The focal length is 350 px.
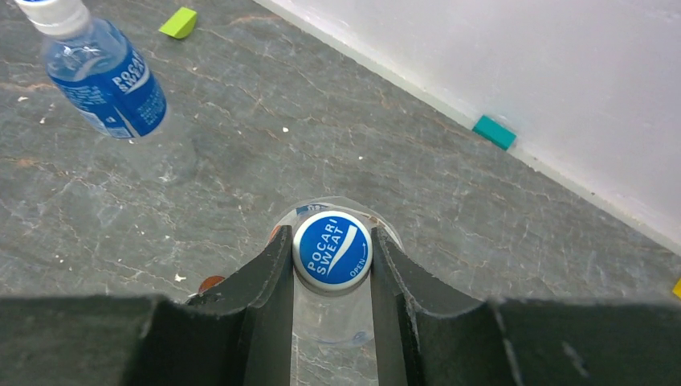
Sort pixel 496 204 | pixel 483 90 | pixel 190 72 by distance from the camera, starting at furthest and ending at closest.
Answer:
pixel 190 72 > pixel 483 90 > pixel 496 204

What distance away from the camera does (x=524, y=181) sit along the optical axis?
0.41 meters

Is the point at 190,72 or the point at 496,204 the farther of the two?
the point at 190,72

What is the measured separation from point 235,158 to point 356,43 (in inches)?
9.51

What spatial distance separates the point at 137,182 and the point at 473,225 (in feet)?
1.22

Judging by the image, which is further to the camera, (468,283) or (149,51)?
(149,51)

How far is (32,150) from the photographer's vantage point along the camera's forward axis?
0.39 m

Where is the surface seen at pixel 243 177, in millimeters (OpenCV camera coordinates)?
(-107, -19, 390)

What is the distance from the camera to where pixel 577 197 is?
40.5 centimetres

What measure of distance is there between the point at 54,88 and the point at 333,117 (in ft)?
1.15

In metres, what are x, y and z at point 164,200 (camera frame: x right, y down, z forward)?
(-0.188, 0.007, 0.373)

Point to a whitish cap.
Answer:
(51,12)

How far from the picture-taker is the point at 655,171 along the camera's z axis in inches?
14.33

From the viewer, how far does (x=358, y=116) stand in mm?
438

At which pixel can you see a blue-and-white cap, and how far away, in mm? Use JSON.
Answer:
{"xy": [333, 250], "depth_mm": 122}

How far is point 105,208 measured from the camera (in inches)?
14.37

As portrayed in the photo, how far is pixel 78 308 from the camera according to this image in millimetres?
34

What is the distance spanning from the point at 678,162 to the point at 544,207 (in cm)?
12.5

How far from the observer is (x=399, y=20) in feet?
1.41
